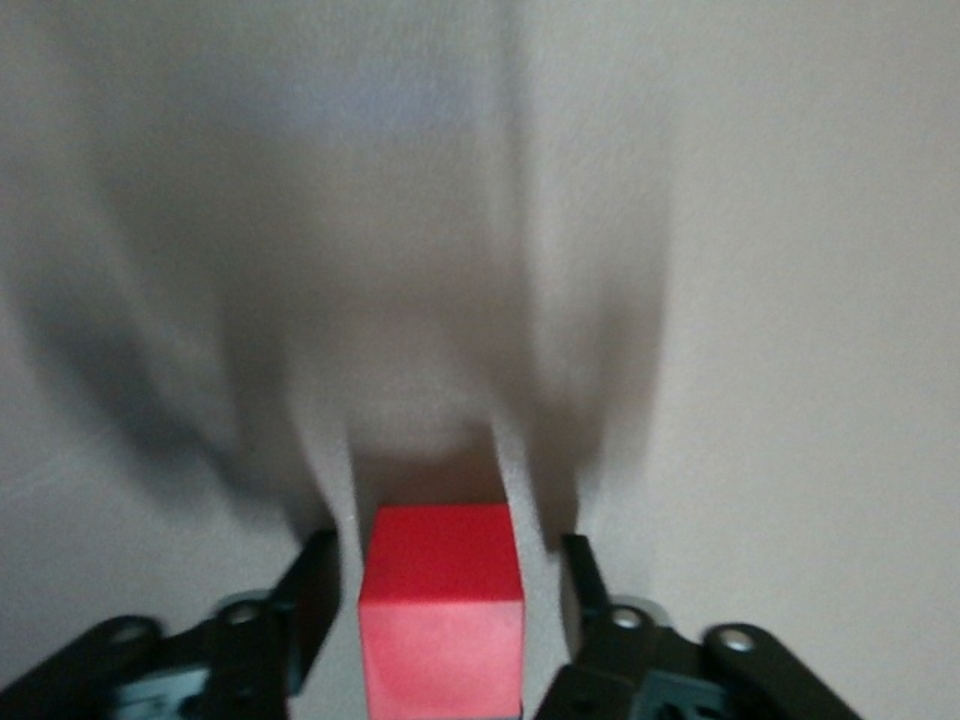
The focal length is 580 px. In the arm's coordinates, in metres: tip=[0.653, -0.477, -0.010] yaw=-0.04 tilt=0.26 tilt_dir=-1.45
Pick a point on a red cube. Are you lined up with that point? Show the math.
Red cube: pixel (441, 596)
Spot straight below the gripper: (448, 586)
Gap right in the picture ≈ 0.000 m
Gap up in the picture ≈ 0.028 m
Picture right, in the arm's axes = (cos(yaw), sin(yaw)) = (cos(-0.04), sin(-0.04)) = (0.999, -0.040)
Picture up, in the arm's axes = (-sin(yaw), cos(yaw)) = (0.040, 0.999)
Move = gap right · picture right + gap up · picture up = 0.000 · (0.999, -0.040) + 0.028 · (0.040, 0.999) = (0.001, 0.028) m
New position = tip + move = (0.653, -0.477) + (0.001, 0.028) = (0.654, -0.449) m
Distance to move = √(0.001² + 0.028²) = 0.028 m
Lined up (within 0.02 m)? 0.028 ≥ 0.02, so no
